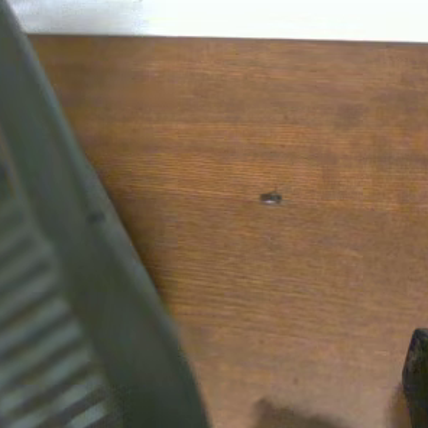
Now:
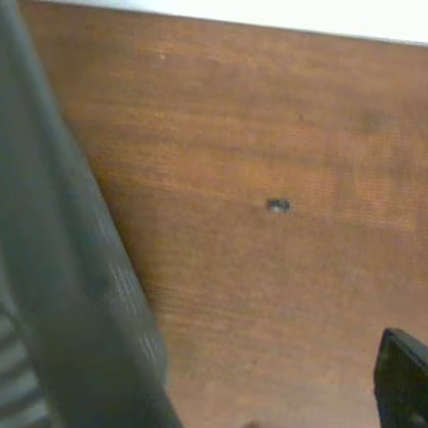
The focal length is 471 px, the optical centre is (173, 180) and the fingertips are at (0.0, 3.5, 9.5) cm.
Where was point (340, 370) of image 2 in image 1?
[340, 344]
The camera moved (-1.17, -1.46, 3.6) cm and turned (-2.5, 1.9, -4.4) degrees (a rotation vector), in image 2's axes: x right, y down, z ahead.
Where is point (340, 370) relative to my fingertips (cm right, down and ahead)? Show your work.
Same point in image 1: (340, 344)
Lens distortion: small
Corrected for the turn = (340, 344) rotated by (2.5, -1.9, 4.4) degrees = (308, 331)
Disparity in y = 331 − 370 = -39 px
Pixels from centre = 331 − 180 = 151 px
Depth = (focal length × move down − pixels from centre × move ahead) ÷ disparity = (471 × (-1.46) − 151 × 3.6) ÷ (-39) = (-687.66 − 543.6) ÷ (-39) = -1231.26 ÷ (-39) = 31.6 cm
Right of the camera ≈ 11.3 cm
Down from the camera ≈ 12.8 cm
Offset = (right, down, depth) − fingertips = (11.3, 12.8, 31.6) − (0.0, 3.5, 9.5) = (11.3, 9.3, 22.1) cm
Between the fingers? no
